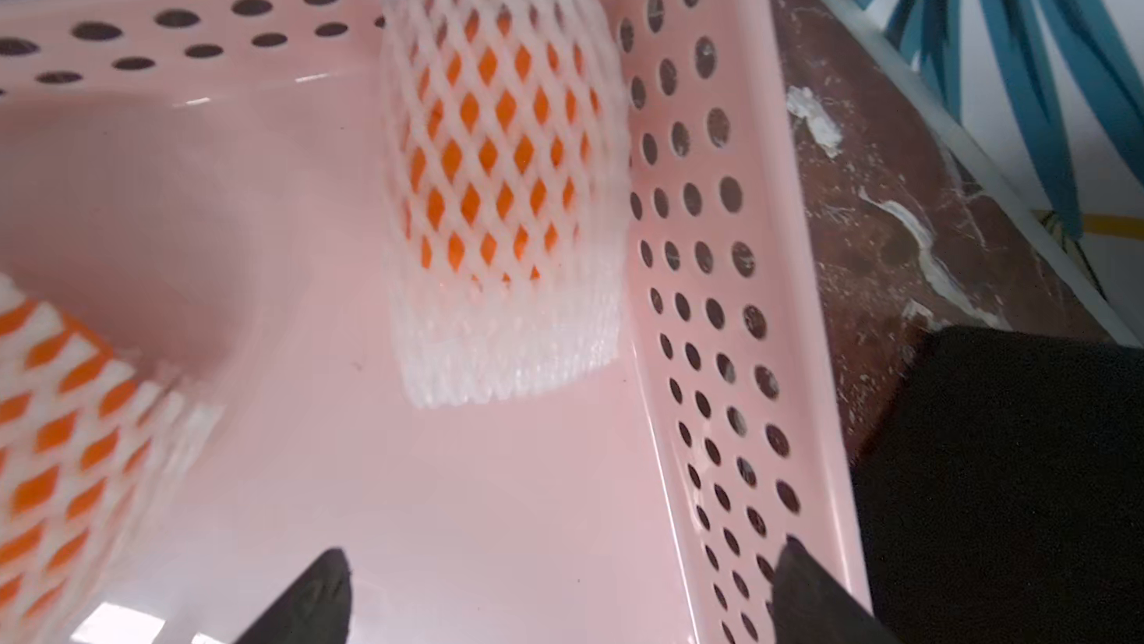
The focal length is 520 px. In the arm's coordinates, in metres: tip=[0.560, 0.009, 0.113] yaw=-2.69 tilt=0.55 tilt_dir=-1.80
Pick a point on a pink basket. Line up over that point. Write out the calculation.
Pink basket: pixel (164, 187)
Spot straight below the gripper: (469, 422)
Offset right in the image ≈ -0.082 m
Offset up in the image ≈ 0.070 m
Image right, in the arm's axes = (cos(yaw), sin(yaw)) = (cos(-2.69), sin(-2.69)) = (-0.900, -0.436)
Image up, in the arm's axes = (-sin(yaw), cos(yaw)) = (0.436, -0.900)
Move = offset right * image right + offset up * image up = -0.082 * (-0.900, -0.436) + 0.070 * (0.436, -0.900) = (0.104, -0.027) m
Goal = tip + move = (0.560, 0.009) + (0.104, -0.027) = (0.664, -0.018) m
Distance to move = sqrt(0.104^2 + (-0.027)^2) = 0.107 m
Already lined up (within 0.02 m)? 0.107 >= 0.02, so no
